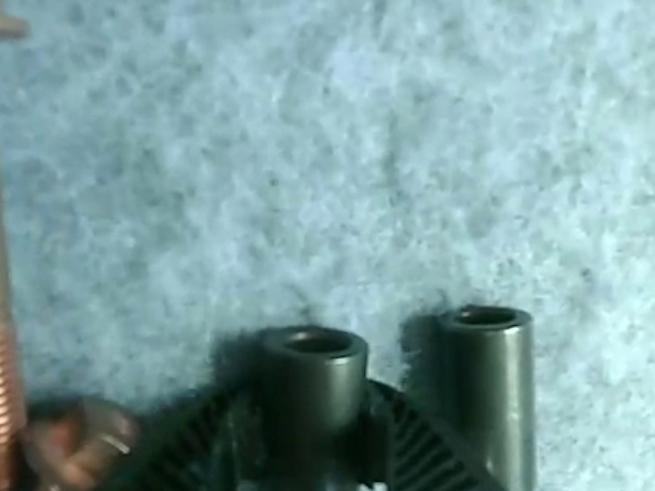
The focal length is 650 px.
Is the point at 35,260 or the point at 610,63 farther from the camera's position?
the point at 610,63

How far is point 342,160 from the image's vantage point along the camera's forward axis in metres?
0.117

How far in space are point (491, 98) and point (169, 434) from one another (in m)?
0.083

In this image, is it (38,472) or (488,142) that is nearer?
(38,472)

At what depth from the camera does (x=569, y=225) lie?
13.6cm

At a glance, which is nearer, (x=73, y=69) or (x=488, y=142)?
(x=73, y=69)

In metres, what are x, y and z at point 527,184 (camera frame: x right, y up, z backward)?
(0.040, 0.012, -0.131)

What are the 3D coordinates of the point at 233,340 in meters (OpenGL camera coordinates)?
(-0.017, -0.017, -0.115)

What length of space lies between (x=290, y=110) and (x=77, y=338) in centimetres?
5.1

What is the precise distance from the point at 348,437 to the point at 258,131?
0.053 m

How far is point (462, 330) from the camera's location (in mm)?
118

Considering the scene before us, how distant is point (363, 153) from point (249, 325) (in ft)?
0.120

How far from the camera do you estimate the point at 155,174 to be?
10.7 centimetres

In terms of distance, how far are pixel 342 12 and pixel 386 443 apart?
72 mm

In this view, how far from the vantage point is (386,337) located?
126mm

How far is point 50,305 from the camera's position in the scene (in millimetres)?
104

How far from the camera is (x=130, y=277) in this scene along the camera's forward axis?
108mm

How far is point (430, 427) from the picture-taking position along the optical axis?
0.105 meters

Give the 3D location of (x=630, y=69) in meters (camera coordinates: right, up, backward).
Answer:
(0.062, 0.036, -0.135)

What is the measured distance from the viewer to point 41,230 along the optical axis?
0.102m

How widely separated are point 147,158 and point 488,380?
70 millimetres
